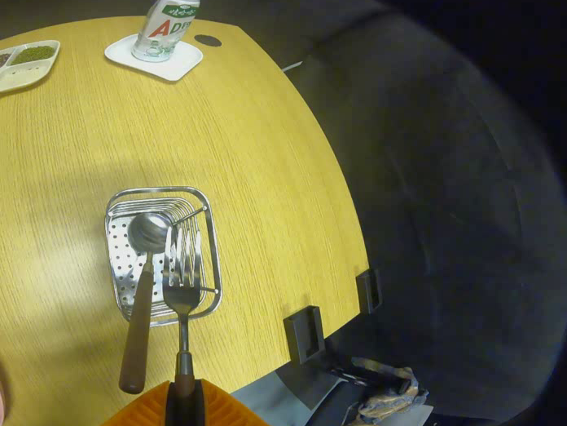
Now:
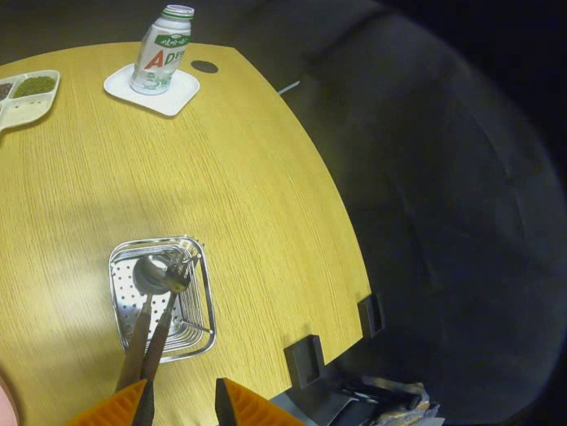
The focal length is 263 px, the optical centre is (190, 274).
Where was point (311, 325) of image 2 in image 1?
[311, 295]
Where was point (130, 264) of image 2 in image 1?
[126, 221]
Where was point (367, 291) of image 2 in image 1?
[365, 266]
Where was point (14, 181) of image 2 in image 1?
[6, 141]
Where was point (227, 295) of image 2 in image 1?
[227, 260]
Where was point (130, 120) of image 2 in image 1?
[131, 83]
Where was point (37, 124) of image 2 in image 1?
[33, 87]
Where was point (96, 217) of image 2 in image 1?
[91, 175]
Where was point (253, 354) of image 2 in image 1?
[253, 324]
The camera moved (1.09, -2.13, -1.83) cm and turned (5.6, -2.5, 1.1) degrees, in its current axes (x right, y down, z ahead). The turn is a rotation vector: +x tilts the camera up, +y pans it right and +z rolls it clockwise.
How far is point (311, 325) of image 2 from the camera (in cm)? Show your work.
In image 1: (311, 295)
Lens distortion: too large to triangulate
Depth by eye ~ 37.0 cm
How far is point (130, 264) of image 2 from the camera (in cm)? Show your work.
In image 1: (126, 221)
Lens distortion: too large to triangulate
Depth by eye ~ 27.7 cm
